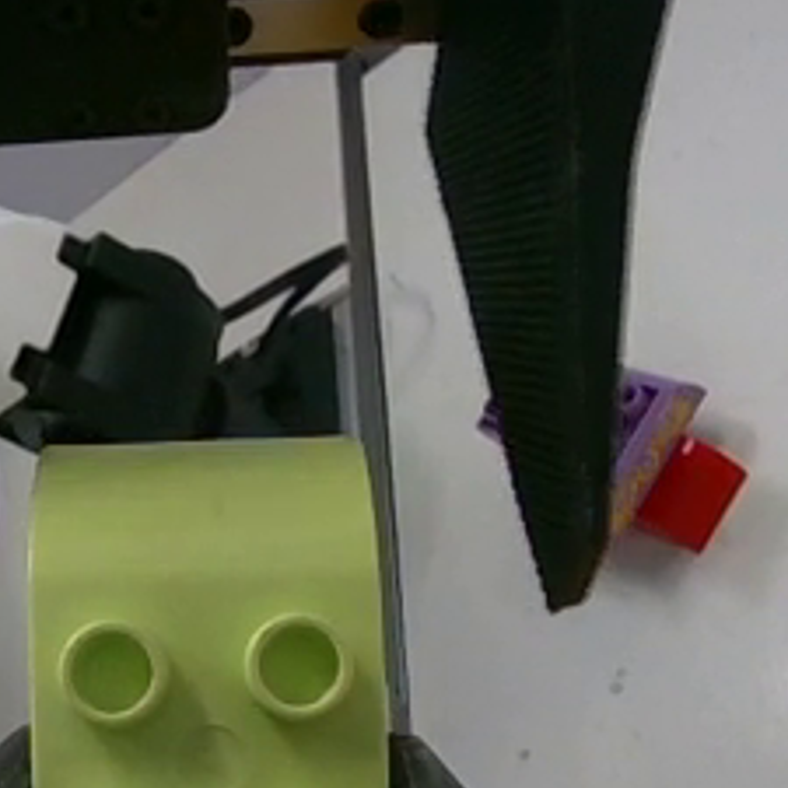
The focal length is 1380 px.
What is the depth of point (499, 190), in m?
0.14
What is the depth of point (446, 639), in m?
0.51
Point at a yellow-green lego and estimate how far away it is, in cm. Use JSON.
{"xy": [201, 576], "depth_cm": 12.3}
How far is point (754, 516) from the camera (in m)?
0.44
